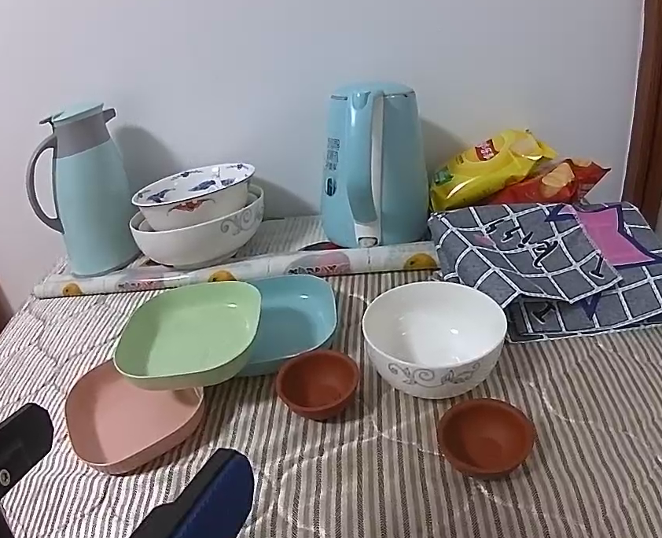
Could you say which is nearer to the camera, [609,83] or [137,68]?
[609,83]

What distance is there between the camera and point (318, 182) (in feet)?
2.48

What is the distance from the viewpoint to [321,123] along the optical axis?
2.336 ft

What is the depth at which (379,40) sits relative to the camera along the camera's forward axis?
0.65m

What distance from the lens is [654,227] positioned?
2.220 ft

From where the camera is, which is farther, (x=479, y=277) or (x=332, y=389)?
(x=479, y=277)

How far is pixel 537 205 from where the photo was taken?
1.742ft

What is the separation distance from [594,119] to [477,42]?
0.748 feet

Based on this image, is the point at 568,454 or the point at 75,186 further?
the point at 75,186

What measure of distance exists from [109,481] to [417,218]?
1.542ft

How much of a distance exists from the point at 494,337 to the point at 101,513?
37.1 centimetres

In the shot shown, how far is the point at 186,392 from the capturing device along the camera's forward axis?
44.4cm

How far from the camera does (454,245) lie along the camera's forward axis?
0.50 metres

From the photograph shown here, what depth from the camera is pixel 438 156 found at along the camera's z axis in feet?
2.37

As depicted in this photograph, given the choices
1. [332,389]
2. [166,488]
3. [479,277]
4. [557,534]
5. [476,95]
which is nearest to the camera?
[557,534]

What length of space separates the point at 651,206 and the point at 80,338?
876 mm

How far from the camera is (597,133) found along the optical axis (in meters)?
0.67

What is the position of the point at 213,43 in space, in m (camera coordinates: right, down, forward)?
(-0.194, -0.335, 0.663)

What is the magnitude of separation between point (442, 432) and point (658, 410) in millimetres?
204

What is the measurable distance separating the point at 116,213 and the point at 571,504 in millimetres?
677

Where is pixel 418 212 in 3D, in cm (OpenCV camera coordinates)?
(11.2, -7.3, 61.9)

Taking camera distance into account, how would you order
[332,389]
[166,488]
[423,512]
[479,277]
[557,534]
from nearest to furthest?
[557,534], [423,512], [166,488], [332,389], [479,277]

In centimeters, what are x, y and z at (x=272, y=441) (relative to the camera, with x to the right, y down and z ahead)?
(-5.4, 14.1, 38.6)
